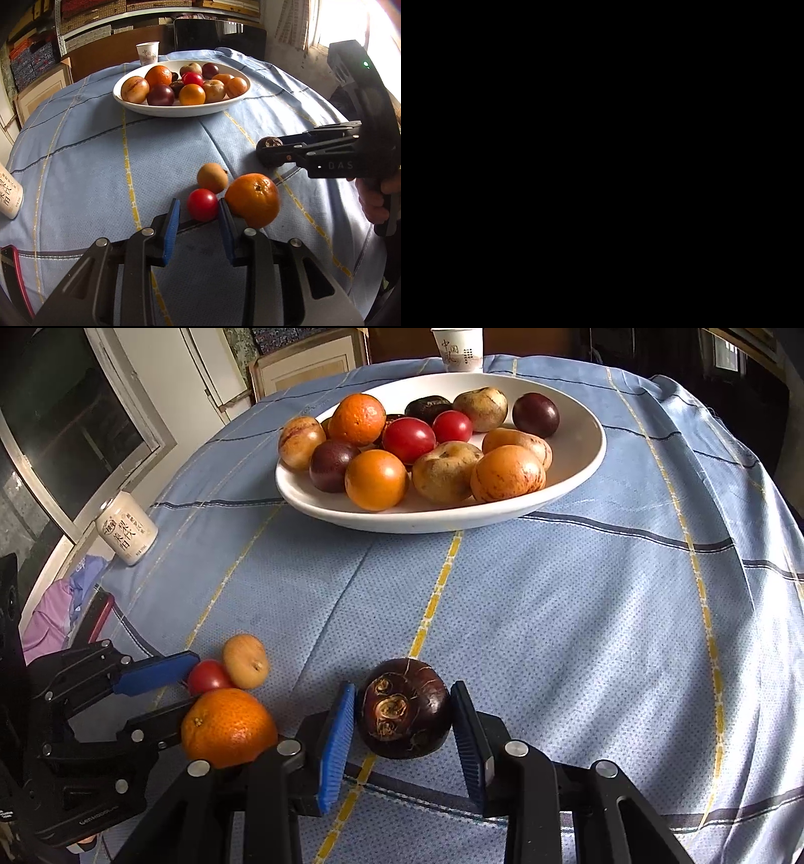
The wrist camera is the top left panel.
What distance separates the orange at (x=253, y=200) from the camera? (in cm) 10.3 cm
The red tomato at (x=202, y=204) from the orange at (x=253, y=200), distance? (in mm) 38 mm
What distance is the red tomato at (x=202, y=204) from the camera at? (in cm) 11.3 cm
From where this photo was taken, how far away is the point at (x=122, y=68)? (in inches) 16.1 in
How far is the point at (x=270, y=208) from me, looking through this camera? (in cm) 10.2 cm
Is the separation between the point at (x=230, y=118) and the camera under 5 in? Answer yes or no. no
